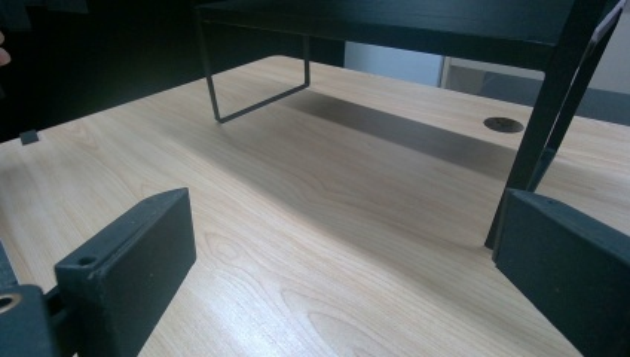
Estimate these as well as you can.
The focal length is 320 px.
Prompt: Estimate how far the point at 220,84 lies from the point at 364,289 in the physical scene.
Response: 632 mm.

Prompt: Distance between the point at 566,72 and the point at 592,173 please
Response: 275 mm.

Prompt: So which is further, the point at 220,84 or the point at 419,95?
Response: The point at 220,84.

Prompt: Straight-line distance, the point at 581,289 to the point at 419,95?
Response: 598 mm.

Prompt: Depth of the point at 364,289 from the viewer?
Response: 274 mm.

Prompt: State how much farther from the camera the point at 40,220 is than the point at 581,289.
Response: 301 mm.

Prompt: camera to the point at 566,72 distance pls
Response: 196 mm.

